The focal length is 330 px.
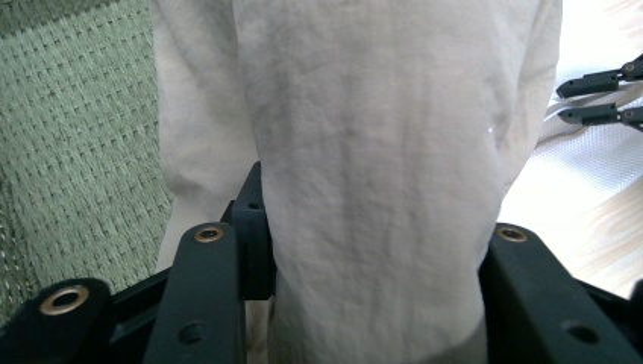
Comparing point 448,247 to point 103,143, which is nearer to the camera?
point 448,247

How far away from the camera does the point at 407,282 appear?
64mm

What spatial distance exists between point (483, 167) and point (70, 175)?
341mm

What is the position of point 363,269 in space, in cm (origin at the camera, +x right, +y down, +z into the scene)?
(0.8, 1.7, 6.6)

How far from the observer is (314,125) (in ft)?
0.221

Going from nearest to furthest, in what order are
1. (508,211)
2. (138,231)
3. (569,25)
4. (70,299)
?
(70,299) < (138,231) < (508,211) < (569,25)

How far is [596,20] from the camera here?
0.391 m

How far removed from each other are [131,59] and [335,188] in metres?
0.347

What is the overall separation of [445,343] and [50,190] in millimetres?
343

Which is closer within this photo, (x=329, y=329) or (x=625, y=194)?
(x=329, y=329)

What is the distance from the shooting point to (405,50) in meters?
0.061

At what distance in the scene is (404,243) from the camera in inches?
2.49

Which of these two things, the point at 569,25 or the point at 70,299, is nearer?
the point at 70,299

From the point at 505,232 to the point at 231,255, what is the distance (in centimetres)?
6.3

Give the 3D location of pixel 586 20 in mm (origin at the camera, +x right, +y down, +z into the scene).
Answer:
(314, -192, 387)

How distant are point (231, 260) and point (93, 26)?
15.22 inches

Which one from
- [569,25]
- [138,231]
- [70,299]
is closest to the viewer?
[70,299]

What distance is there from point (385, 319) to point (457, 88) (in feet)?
0.153

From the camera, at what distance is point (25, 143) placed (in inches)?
11.62

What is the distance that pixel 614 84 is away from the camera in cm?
27.6

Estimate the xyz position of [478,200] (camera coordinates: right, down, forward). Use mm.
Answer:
(30, 4, 63)

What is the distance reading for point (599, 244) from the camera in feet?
1.038

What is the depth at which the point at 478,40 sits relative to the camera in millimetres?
63
